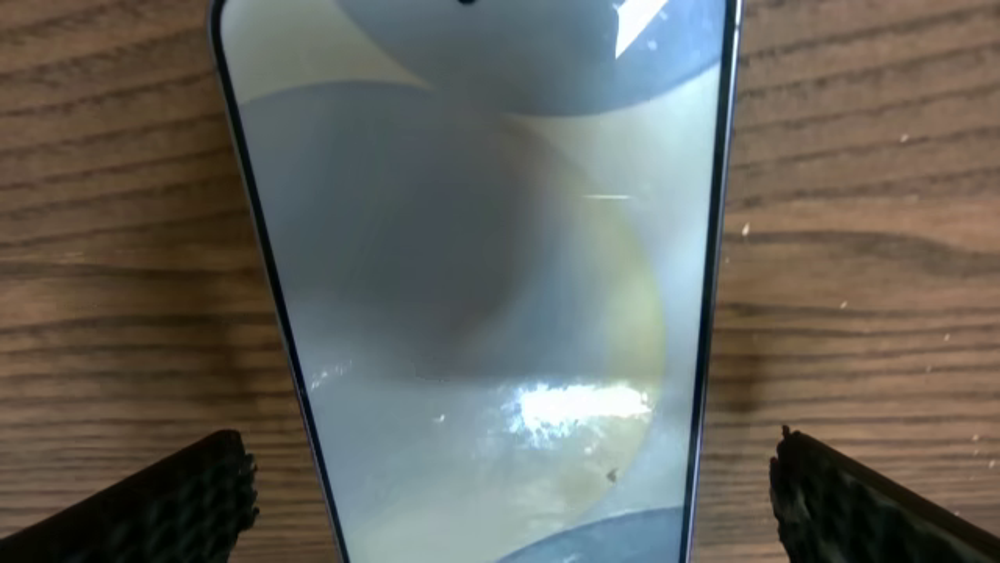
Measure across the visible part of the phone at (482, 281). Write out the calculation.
Physical size ≈ 7.8 cm
Edges: (271, 281), (714, 281)
Size in the image = 714 − 271 = 443 px
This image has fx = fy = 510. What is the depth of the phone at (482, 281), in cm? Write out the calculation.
Distance from the camera = focal length × physical size ÷ size in the image = 510 × 7.8 ÷ 443 = 9.0 cm
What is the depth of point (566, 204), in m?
0.082
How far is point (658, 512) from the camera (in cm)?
10.7
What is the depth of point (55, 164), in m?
0.085
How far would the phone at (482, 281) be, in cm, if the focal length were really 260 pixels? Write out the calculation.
Distance from the camera = focal length × physical size ÷ size in the image = 260 × 7.8 ÷ 443 = 4.6 cm
